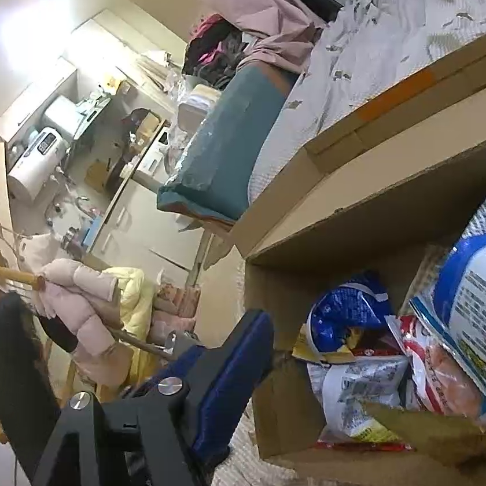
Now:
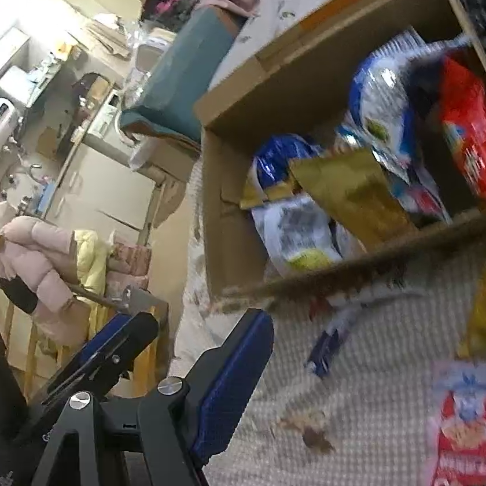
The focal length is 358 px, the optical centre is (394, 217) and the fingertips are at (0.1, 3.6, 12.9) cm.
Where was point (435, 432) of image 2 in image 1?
out of view
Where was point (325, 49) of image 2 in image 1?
[401, 191]
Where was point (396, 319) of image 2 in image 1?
out of view
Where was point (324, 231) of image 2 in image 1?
[392, 396]
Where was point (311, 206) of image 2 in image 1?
[379, 379]
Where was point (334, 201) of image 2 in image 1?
[413, 440]
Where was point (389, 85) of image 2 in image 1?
out of view
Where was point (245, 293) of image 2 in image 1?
[305, 475]
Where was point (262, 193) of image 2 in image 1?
[319, 355]
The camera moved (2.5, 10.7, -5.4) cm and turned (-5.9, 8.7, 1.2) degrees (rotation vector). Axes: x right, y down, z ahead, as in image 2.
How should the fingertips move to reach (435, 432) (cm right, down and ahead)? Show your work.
In image 1: out of view, so can't triangulate
Depth by eye ≈ 21.8 cm
Right of the camera ≈ 2.9 cm
Down from the camera ≈ 15.2 cm
Offset = (right, down, depth) - fingertips = (2.9, 15.2, 21.8) - (0.1, 3.6, 12.9) = (2.8, 11.6, 8.9) cm
Would closing now pinch that exact spot? no
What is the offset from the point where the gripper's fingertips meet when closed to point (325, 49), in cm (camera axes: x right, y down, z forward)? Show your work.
In image 1: (401, 191)
Lens distortion: too large to triangulate
Depth by eye ≈ 27.8 cm
Right of the camera ≈ -5.9 cm
Down from the camera ≈ -14.3 cm
Offset = (right, down, depth) - fingertips = (-5.9, -14.3, 27.8) - (0.1, 3.6, 12.9) = (-6.0, -17.9, 14.9) cm
Would closing now pinch that exact spot? no
